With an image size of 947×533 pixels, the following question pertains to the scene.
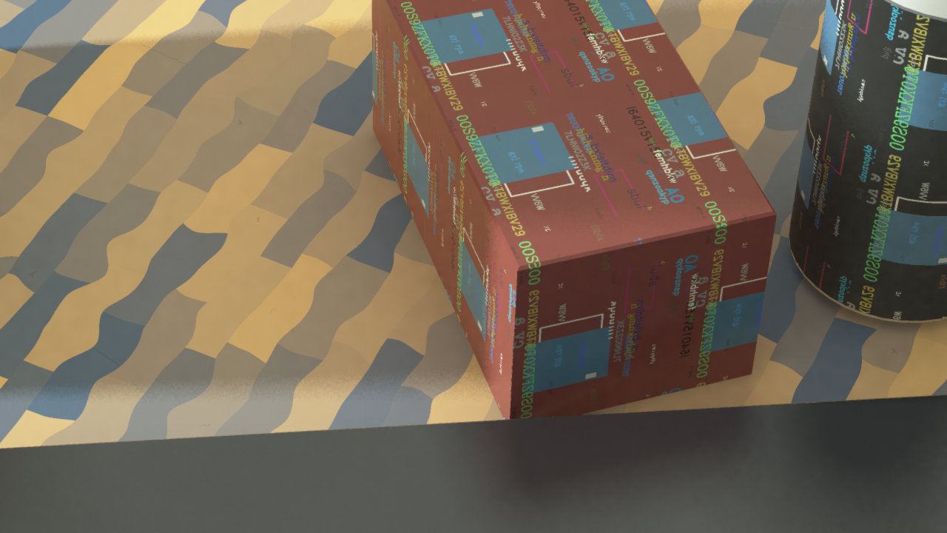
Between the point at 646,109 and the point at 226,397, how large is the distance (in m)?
0.146

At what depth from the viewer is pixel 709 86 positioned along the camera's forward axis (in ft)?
2.551

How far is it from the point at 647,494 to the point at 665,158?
9.4cm

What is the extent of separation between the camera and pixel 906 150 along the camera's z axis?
2.134 ft

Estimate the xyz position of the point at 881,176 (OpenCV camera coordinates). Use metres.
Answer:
(0.115, -0.025, 0.660)

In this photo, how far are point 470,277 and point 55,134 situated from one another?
0.162 meters

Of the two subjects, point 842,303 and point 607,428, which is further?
point 842,303

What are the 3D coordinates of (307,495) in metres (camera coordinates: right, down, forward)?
(-0.045, 0.062, 0.633)

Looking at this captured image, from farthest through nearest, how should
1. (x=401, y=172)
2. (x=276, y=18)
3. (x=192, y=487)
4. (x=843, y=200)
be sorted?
(x=276, y=18) > (x=401, y=172) > (x=843, y=200) > (x=192, y=487)

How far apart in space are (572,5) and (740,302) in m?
0.107

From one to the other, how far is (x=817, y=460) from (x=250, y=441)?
6.16 inches

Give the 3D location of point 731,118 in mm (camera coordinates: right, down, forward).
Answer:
(84, -49, 767)

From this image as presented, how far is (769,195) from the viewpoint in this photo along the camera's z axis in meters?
0.740

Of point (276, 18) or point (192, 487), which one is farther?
point (276, 18)

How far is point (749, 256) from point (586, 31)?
9.1cm

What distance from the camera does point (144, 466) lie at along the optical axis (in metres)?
0.639

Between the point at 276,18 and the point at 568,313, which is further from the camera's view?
the point at 276,18

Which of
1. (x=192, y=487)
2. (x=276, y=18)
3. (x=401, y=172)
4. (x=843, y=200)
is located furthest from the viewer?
(x=276, y=18)

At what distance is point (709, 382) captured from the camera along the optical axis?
2.233 ft

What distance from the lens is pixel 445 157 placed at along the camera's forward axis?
2.202 ft

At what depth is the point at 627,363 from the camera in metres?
0.662

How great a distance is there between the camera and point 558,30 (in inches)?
27.26

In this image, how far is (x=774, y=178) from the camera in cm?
74.6
